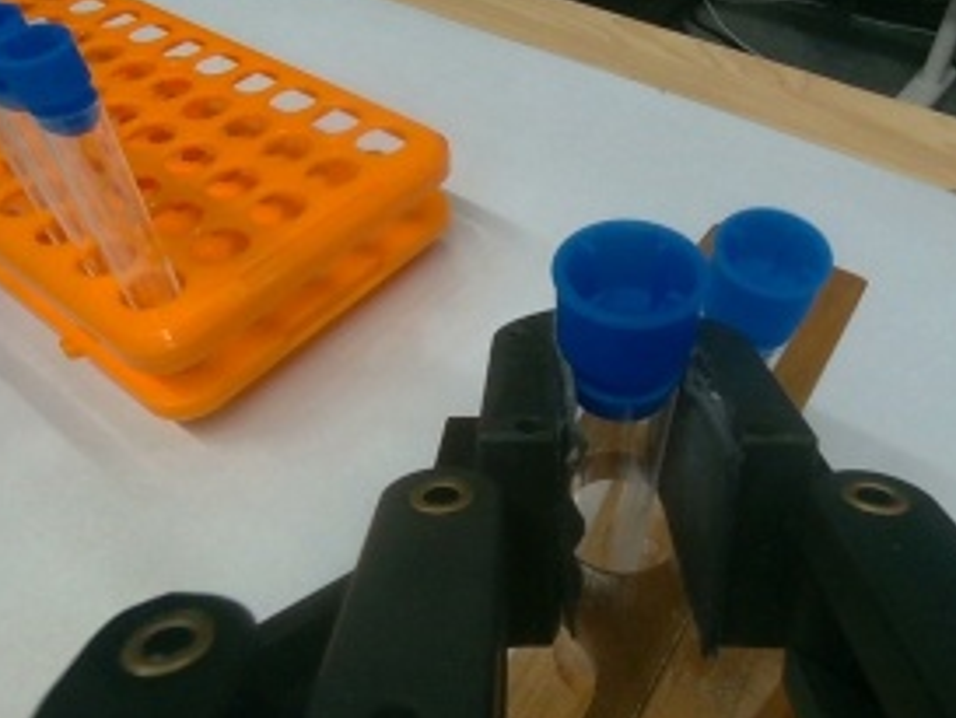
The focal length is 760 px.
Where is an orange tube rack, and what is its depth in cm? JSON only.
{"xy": [288, 173], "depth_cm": 24.4}
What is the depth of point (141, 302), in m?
0.205
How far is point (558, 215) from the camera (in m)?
0.305
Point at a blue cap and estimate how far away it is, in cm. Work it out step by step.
Position in the image: (772, 253)
Edges: (727, 324), (796, 218)
Size in pixels = sqrt((796 - 727)**2 + (324 - 218)**2) = 126 px
Actual size ~ 1.4 cm
Depth = focal length * actual size / size in pixels = 760 * 1.4 / 126 = 8.4 cm
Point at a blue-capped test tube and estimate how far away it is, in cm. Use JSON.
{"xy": [36, 61], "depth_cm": 15.2}
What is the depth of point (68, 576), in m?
0.204
